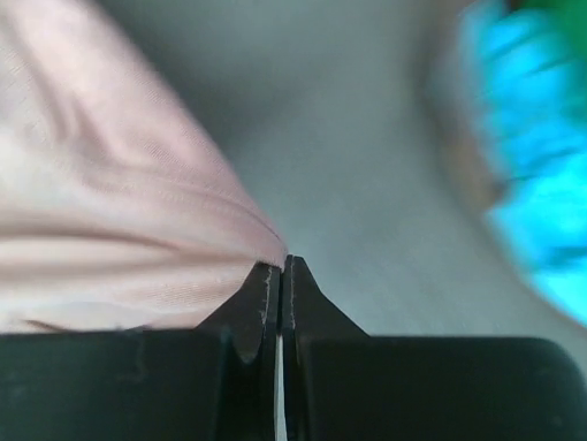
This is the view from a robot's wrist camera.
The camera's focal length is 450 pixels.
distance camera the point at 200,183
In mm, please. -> Its depth is about 209 millimeters.
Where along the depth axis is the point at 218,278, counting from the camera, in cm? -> It's roughly 21.3 centimeters from the lens.
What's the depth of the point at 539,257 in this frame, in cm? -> 21.5 centimeters, roughly.
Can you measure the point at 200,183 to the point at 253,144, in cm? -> Just about 10.5 centimeters.
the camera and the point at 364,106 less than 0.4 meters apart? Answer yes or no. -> yes
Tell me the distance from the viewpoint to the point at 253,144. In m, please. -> I'd estimate 0.307 meters.
